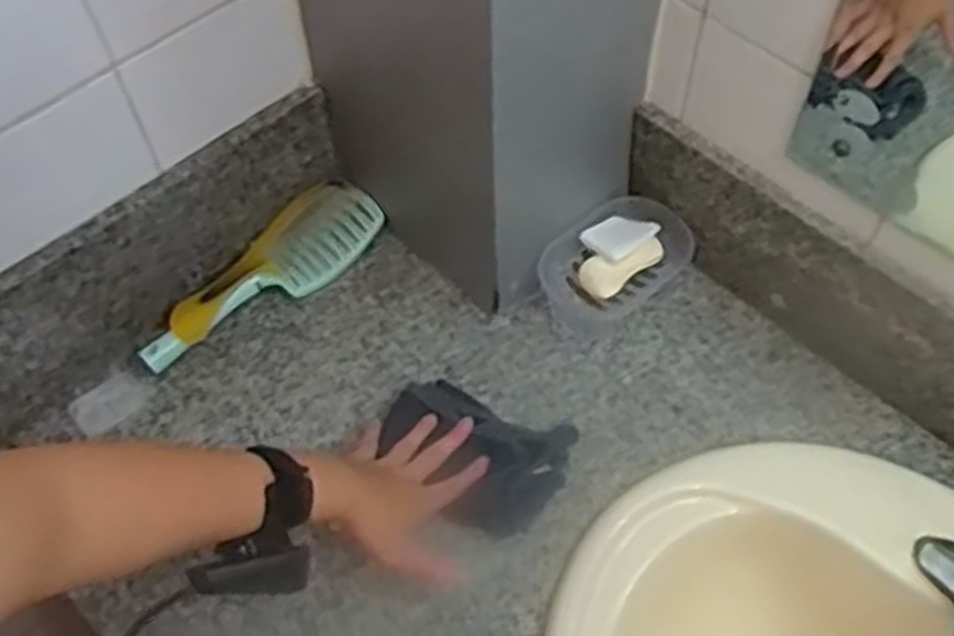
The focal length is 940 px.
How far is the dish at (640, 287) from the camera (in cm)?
91.2
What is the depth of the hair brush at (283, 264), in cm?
87.8
